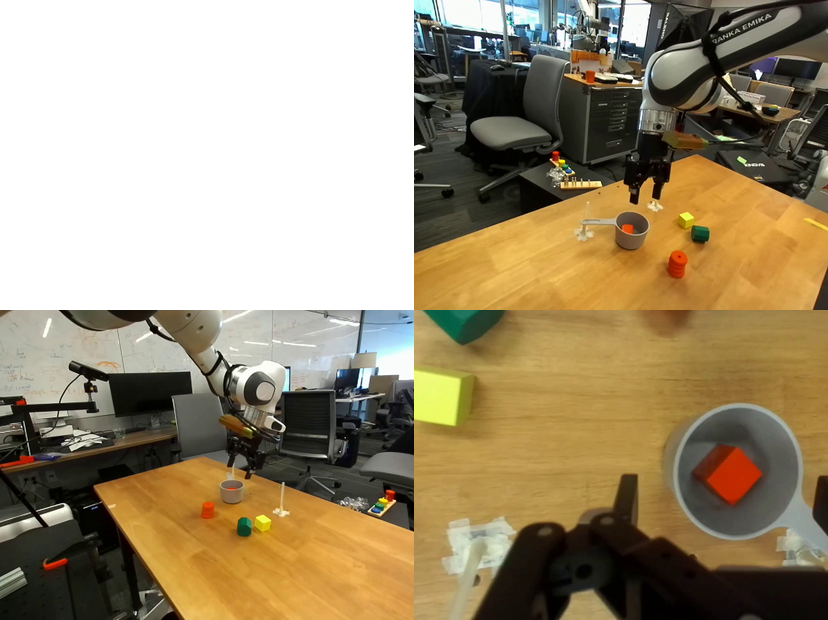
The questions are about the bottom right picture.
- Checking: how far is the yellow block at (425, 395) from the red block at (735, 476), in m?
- 0.198 meters
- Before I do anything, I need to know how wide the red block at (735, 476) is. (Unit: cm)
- 4.0 centimeters
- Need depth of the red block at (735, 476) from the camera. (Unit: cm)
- 24.7 centimeters
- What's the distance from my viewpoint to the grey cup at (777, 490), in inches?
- 9.7 inches
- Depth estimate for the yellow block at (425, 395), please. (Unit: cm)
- 20.4 centimeters
